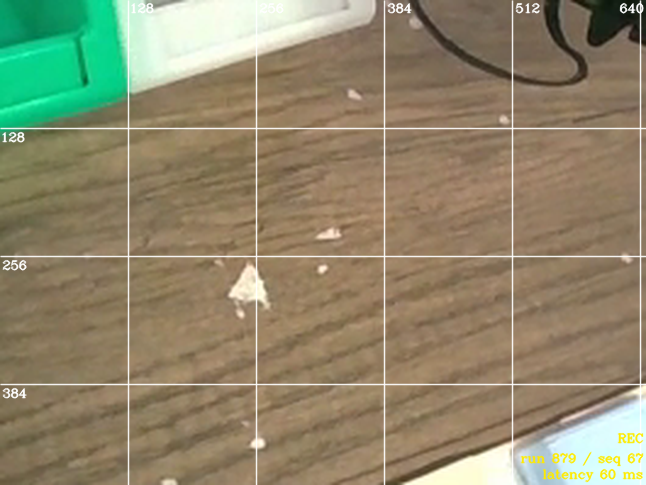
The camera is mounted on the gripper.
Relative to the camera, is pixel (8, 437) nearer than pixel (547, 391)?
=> yes
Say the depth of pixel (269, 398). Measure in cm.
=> 35.0
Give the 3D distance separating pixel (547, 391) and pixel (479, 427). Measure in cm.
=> 3.6
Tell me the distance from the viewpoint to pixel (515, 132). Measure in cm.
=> 44.8
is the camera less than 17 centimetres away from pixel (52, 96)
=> no
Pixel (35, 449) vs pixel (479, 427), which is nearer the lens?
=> pixel (35, 449)
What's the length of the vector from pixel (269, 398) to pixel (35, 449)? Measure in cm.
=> 7.9
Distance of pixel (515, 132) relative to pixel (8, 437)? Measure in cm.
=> 25.7
